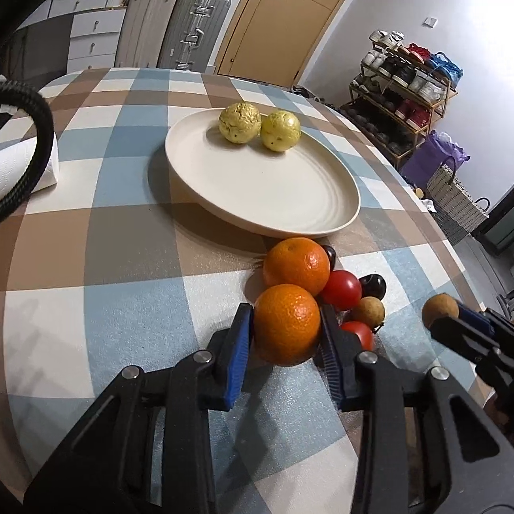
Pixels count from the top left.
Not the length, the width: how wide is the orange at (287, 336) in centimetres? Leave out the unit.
3.1
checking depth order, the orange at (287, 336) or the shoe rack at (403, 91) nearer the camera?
orange
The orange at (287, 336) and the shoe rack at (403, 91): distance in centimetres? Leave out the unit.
183.3
